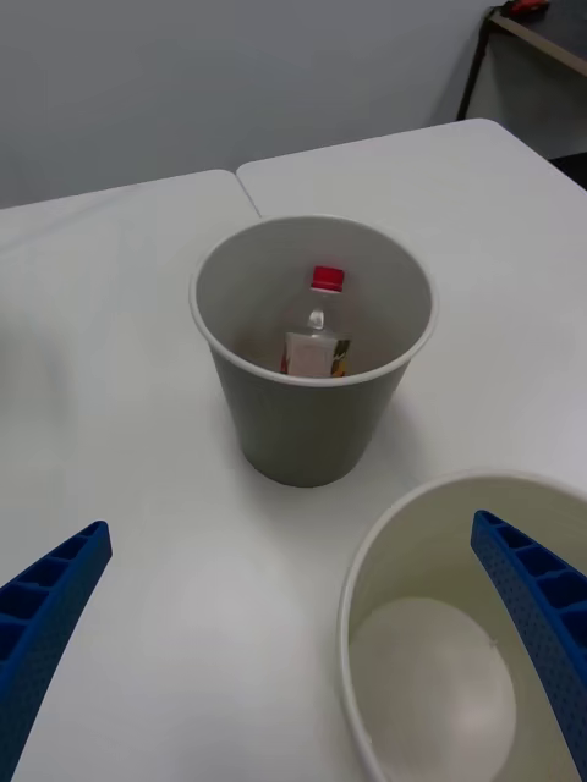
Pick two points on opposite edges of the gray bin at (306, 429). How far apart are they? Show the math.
Actual size ~ 18.7 cm
Edges: (196, 285), (393, 392)
Apparent size = sqrt((393 - 196)**2 + (392 - 285)**2) = 224 px
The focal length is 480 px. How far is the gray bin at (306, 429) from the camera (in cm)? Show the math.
Distance = focal length * actual size / apparent size = 480 * 18.7 / 224 = 40.1 cm
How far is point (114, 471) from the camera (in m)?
0.540
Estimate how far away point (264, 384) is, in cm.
35.8
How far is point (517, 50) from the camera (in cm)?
184.4
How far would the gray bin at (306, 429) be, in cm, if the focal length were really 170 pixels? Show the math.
Distance = focal length * actual size / apparent size = 170 * 18.7 / 224 = 14.2 cm
